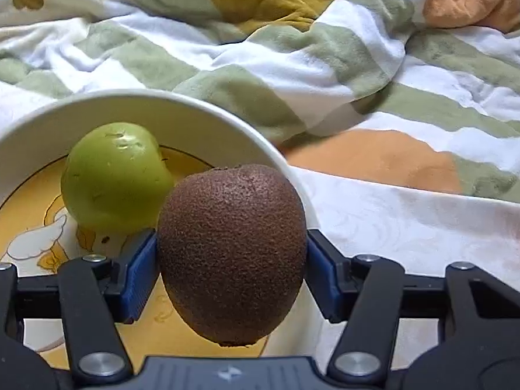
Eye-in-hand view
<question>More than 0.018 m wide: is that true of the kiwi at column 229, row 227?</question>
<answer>Yep</answer>
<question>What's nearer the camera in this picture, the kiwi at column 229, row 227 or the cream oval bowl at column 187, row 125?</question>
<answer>The kiwi</answer>
